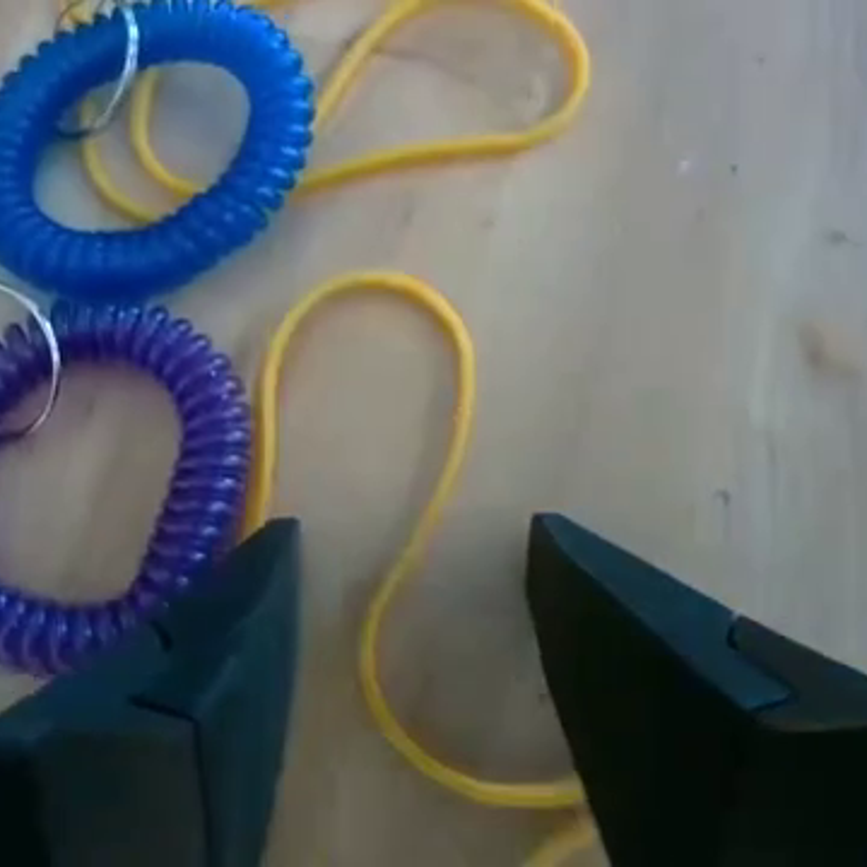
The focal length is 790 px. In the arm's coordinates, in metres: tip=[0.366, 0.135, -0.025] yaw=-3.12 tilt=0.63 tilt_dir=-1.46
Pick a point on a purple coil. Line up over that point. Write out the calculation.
Purple coil: at (73, 492)
Where the gripper would land: (434, 564)
Gap right in the picture ≈ -0.046 m
Gap up in the picture ≈ 0.008 m
Picture right, in the arm's axes = (cos(yaw), sin(yaw)) = (cos(-3.12), sin(-3.12)) = (-1.000, -0.022)
Picture up, in the arm's axes = (-sin(yaw), cos(yaw)) = (0.022, -1.000)
Move = gap right * picture right + gap up * picture up = -0.046 * (-1.000, -0.022) + 0.008 * (0.022, -1.000) = (0.046, -0.007) m
New position = tip + move = (0.366, 0.135) + (0.046, -0.007) = (0.412, 0.128) m
Length of the move = sqrt(0.046^2 + (-0.007)^2) = 0.047 m
Lined up before moving (within 0.02 m)? 0.047 >= 0.02, so no
